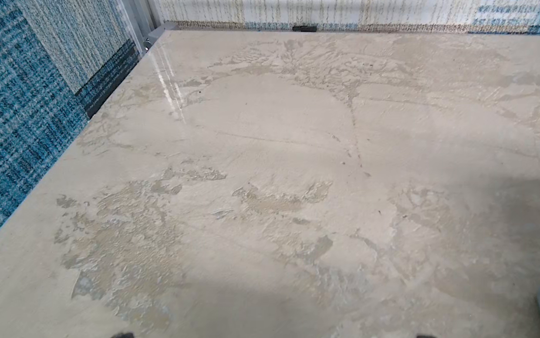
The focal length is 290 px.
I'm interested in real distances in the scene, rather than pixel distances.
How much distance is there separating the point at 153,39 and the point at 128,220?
298 millimetres

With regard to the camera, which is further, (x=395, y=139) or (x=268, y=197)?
(x=395, y=139)

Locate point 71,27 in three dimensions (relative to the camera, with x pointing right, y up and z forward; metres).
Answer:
(-0.217, 0.144, 0.333)

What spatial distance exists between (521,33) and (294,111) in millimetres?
314

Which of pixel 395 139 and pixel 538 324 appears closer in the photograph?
pixel 538 324

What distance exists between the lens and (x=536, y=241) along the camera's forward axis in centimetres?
17.5

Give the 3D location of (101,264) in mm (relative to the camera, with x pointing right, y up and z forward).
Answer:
(-114, -61, 198)

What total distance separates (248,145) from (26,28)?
241 millimetres

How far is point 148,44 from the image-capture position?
426 mm

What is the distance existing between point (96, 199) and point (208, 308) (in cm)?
13.5

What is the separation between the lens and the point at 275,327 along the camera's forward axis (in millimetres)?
160

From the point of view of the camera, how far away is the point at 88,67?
0.351 meters

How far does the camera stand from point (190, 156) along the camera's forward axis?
0.258 metres

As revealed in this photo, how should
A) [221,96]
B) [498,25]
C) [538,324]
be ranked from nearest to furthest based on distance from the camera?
[538,324] → [221,96] → [498,25]

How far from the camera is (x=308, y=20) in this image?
15.73 inches

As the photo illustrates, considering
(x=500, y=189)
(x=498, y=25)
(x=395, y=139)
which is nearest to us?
(x=500, y=189)

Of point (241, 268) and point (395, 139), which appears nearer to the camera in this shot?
point (241, 268)

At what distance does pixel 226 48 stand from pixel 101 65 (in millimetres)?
152

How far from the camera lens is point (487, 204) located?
195 mm

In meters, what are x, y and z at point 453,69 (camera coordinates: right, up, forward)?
(0.186, 0.093, 0.296)

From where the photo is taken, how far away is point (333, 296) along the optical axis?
16.8 cm

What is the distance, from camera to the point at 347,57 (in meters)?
0.333

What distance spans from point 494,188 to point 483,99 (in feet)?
0.327
